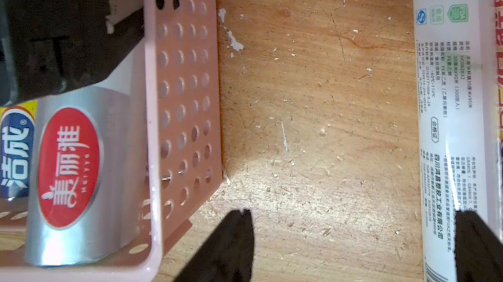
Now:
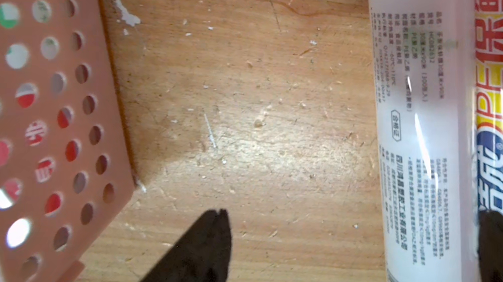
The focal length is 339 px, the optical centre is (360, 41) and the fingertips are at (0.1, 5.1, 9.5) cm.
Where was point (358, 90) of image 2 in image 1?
[403, 110]
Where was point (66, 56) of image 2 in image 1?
[198, 66]
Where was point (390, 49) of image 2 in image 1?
[431, 69]
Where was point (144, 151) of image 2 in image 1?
[232, 149]
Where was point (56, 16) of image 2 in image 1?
[196, 37]
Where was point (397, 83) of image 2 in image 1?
[436, 95]
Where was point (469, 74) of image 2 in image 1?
[493, 95]
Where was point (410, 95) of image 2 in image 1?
[446, 104]
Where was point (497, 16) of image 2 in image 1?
out of view
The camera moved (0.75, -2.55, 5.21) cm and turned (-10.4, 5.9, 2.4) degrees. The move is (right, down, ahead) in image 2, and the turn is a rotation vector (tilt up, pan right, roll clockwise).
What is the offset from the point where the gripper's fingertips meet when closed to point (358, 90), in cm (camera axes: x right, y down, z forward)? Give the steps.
Match in image 1: (403, 110)
Lens distortion: small
Without the rotation = (403, 110) rotated by (10.4, -5.9, -2.4) degrees = (369, 46)
Disparity in y = 46 - 90 = -44 px
Pixels from centre = 46 - 41 = 5 px
Depth = (focal length · move down - pixels from centre · move ahead) / disparity = (339 · (-2.55) - 5 · 5.21) / (-44) = (-864.45 - 26.05) / (-44) = -890.5 / (-44) = 20.2 cm
Right of the camera ≈ -0.1 cm
Down from the camera ≈ 2.7 cm
From the fingertips = (right, down, depth) - fingertips = (-0.1, 2.7, 20.2) - (0.1, 5.1, 9.5) = (-0.2, -2.4, 10.7) cm
Would closing now pinch that exact spot? no
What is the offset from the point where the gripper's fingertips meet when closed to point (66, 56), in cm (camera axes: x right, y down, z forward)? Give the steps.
Match in image 1: (198, 66)
Lens distortion: small
Without the rotation = (198, 66) rotated by (10.4, -5.9, -2.4) degrees = (152, 12)
Disparity in x = 152 - 66 = 86 px
Pixels from centre = 152 - 360 = -208 px
Depth = (focal length · move right - pixels from centre · move ahead) / disparity = (339 · 0.75 - (-208) · 5.21) / 86 = (254.25 - (-1083.68)) / 86 = 1337.93 / 86 = 15.6 cm
Right of the camera = (x - centre x) · depth / focal length = (66 - 360) · 15.6 / 339 = -13.5 cm
Down from the camera = (y - centre y) · depth / focal length = (56 - 41) · 15.6 / 339 = 0.7 cm
From the fingertips = (right, down, depth) - fingertips = (-13.5, 0.7, 15.6) - (0.1, 5.1, 9.5) = (-13.6, -4.4, 6.1) cm
Would closing now pinch that exact spot? no
